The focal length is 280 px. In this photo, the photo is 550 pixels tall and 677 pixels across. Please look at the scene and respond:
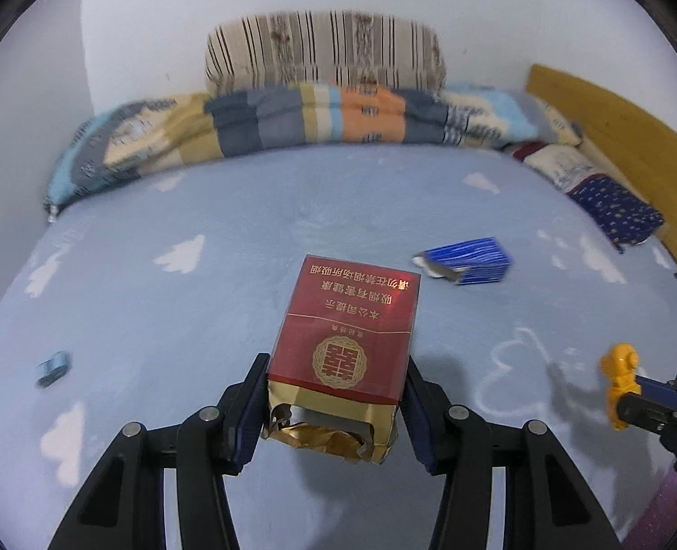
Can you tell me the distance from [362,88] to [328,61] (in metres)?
0.209

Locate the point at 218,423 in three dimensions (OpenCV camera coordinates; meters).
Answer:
(-0.035, 0.043, 0.068)

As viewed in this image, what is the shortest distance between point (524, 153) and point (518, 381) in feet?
2.652

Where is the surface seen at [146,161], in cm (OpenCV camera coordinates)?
(-49.0, -30.1, 54.3)

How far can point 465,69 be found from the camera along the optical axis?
84.3cm

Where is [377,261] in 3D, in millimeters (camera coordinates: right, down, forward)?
(47, -16, 332)

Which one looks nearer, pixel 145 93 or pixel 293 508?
pixel 293 508

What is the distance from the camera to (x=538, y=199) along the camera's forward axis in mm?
510

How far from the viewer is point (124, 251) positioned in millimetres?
354

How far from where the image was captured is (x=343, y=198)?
1.462ft

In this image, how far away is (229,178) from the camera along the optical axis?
20.53 inches

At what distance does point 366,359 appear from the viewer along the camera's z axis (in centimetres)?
10.3

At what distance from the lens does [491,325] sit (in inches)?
10.22

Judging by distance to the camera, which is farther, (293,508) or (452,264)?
(452,264)

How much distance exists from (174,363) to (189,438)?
0.677 ft

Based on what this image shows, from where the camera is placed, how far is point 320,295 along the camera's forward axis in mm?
124

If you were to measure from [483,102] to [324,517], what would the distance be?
3.189 ft

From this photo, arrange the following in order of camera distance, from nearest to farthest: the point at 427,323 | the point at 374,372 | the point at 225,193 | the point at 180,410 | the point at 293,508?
the point at 374,372, the point at 293,508, the point at 180,410, the point at 427,323, the point at 225,193

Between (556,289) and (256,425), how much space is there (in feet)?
1.321

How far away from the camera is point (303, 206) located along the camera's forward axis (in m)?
0.426

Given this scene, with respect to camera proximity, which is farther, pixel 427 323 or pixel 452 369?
pixel 427 323

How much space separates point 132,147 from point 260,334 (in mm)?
625

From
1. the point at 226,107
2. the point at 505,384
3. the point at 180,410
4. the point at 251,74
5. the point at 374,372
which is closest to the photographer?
the point at 374,372
